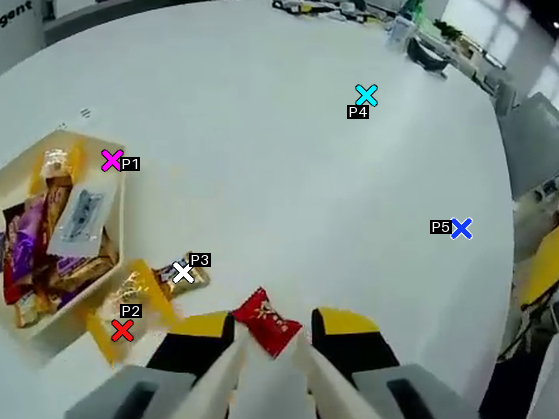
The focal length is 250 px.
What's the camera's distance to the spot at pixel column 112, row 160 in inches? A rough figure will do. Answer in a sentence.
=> Measured from the camera, the spot at pixel column 112, row 160 is 8 in away.
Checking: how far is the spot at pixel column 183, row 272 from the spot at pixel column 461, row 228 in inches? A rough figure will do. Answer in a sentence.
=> The spot at pixel column 461, row 228 lies at a distance from the spot at pixel column 183, row 272 of about 13 in.
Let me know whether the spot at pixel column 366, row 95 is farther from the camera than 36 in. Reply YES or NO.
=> NO
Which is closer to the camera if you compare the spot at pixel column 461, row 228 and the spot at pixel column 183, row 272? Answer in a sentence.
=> Of the spot at pixel column 461, row 228 and the spot at pixel column 183, row 272, nearest the camera position is the spot at pixel column 183, row 272.
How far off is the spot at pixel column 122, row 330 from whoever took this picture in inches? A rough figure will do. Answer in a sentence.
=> Relative to the camera, the spot at pixel column 122, row 330 sits at a depth of 5 in.
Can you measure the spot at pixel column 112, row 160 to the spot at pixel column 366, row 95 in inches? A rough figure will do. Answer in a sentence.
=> In the real scene, the spot at pixel column 112, row 160 and the spot at pixel column 366, row 95 are separated by 16 in, point to point.
